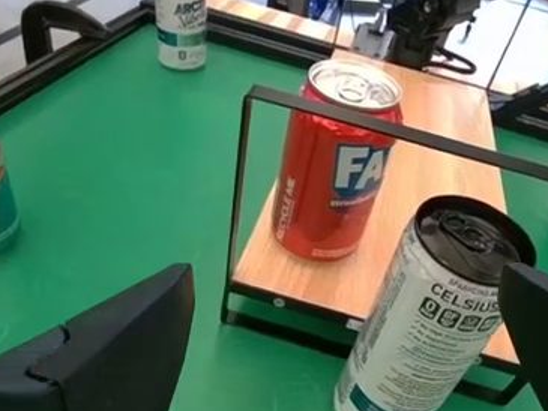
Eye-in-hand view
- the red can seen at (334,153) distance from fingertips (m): 0.16
